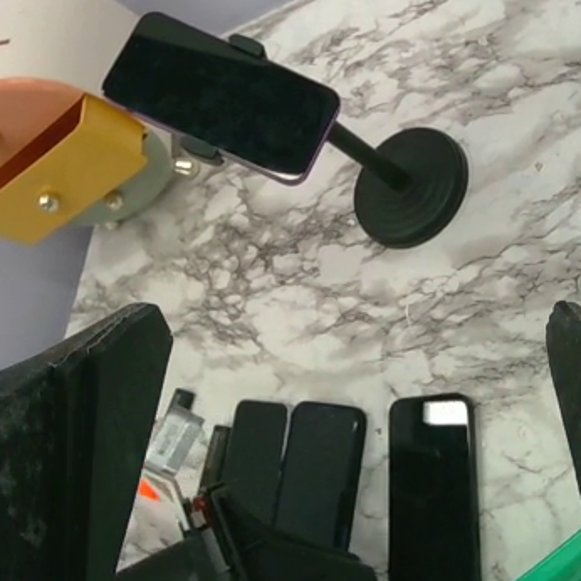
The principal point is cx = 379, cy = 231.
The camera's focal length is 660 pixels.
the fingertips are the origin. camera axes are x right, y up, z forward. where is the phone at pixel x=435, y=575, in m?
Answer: (0.044, -0.214, 0.296)
